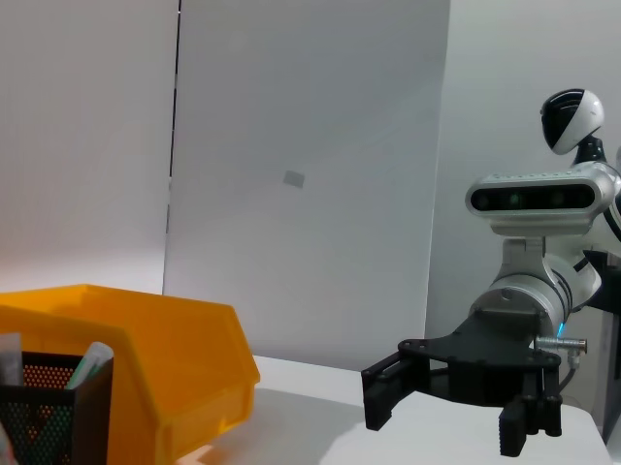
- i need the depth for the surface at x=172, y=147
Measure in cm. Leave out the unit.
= 90.3
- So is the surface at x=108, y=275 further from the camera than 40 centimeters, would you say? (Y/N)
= Y
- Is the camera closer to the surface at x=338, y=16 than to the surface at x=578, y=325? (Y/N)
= Y
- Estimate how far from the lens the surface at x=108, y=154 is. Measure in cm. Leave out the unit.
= 75.5
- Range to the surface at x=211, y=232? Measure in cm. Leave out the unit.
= 89.0
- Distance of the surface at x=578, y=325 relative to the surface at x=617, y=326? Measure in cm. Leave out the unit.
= 57.5
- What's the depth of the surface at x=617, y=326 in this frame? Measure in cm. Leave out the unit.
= 180.3
